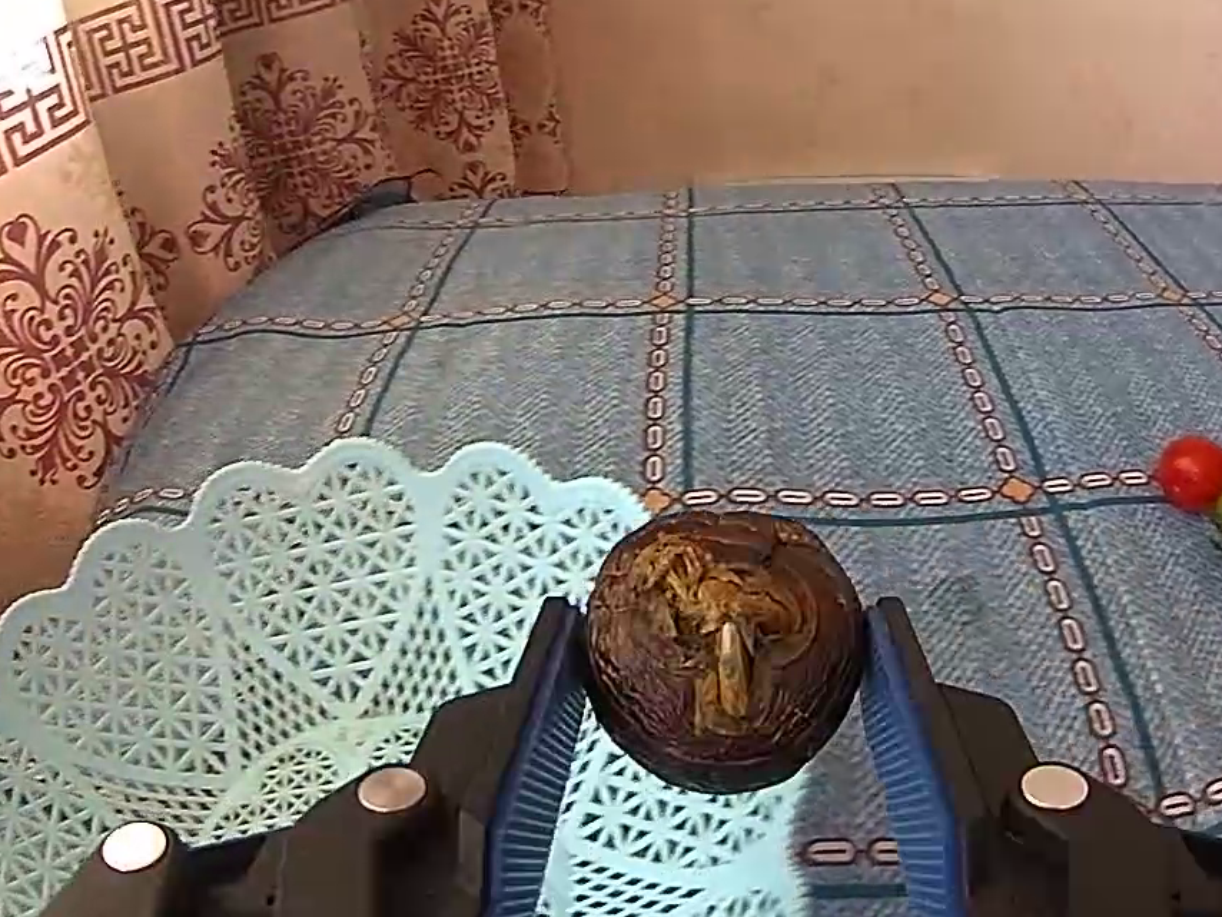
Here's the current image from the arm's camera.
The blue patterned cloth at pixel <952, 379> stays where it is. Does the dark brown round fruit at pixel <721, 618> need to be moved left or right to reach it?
right

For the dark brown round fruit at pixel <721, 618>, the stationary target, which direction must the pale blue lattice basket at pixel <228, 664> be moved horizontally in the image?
right

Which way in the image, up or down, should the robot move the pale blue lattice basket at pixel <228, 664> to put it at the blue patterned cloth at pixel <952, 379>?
up

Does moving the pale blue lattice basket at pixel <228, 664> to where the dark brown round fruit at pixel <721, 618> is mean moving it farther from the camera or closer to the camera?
closer

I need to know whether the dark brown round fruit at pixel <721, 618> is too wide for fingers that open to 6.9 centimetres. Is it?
No

